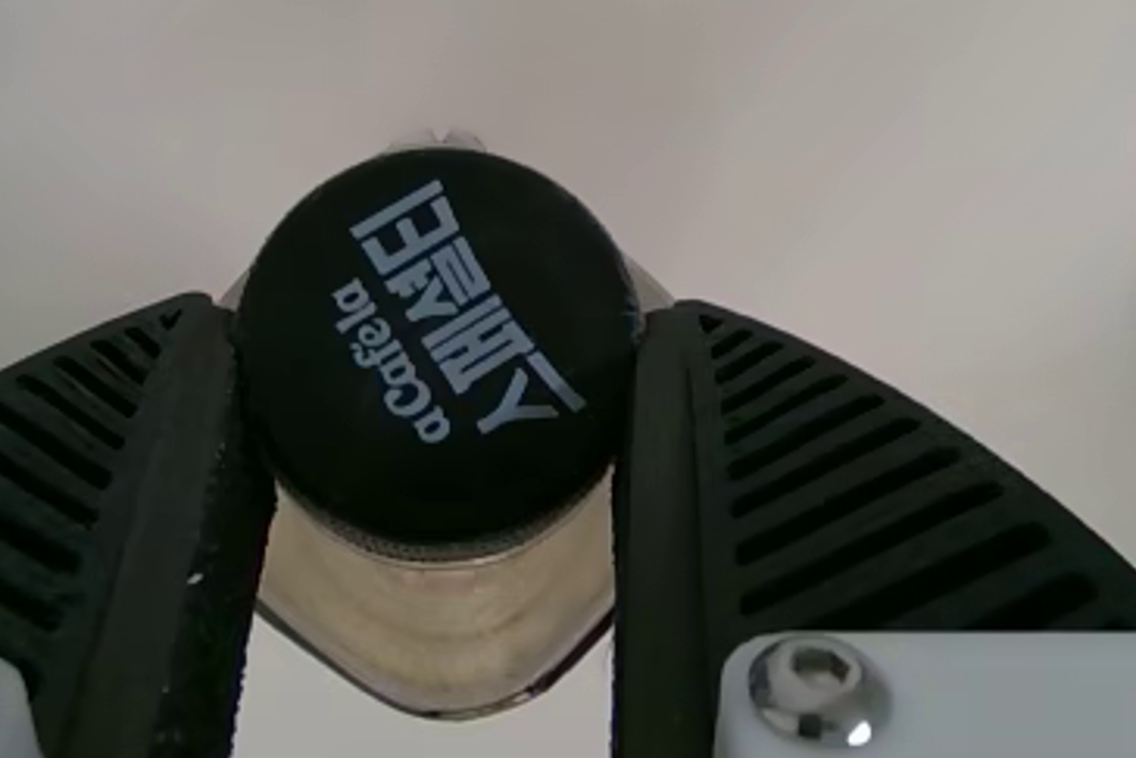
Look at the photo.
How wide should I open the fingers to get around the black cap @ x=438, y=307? About 1.5 in across.
